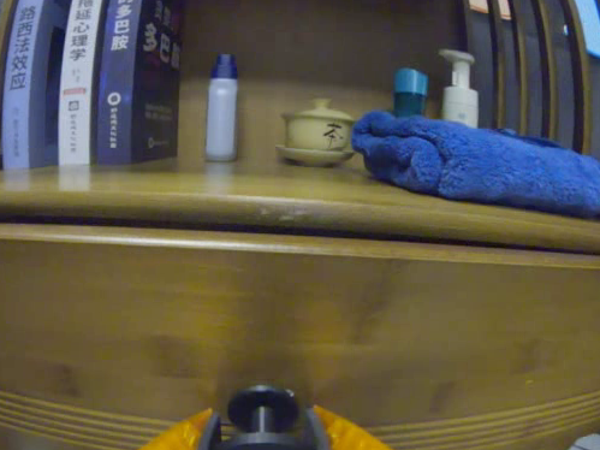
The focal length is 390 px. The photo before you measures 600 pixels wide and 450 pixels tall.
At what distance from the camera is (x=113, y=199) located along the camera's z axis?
0.151m

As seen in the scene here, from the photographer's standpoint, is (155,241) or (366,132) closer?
(155,241)

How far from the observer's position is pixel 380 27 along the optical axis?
47.3 cm

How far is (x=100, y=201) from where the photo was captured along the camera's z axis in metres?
0.151

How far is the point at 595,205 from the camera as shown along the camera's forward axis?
8.89 inches

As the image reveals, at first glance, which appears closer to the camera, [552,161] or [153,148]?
[552,161]

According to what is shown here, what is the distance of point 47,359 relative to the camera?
0.419 ft

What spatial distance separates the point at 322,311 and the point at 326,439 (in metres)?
0.050

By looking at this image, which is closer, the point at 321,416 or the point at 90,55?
the point at 321,416

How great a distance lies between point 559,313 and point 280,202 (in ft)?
0.447

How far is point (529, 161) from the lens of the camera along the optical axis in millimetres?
216

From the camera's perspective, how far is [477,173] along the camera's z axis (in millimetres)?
210

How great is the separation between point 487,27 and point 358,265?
1.777 ft

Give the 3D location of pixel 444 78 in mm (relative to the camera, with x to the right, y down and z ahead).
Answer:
(205, -240, 497)

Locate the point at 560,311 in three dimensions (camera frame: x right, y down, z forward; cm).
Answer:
(11.9, 3.9, 14.5)

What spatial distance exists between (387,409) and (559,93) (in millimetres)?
366

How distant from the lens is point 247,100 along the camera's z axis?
47.6cm

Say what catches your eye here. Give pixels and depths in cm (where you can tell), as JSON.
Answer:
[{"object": "wooden countertop", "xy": [160, 196], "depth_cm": 15.3}, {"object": "dark round knob", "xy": [262, 437]}, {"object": "lidded ceramic cup", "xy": [318, 131], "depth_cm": 38.3}, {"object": "folded blue towel", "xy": [485, 164], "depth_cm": 21.1}, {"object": "white bottle", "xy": [221, 110], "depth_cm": 38.3}, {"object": "pump bottle", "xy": [458, 88], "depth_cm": 42.0}]
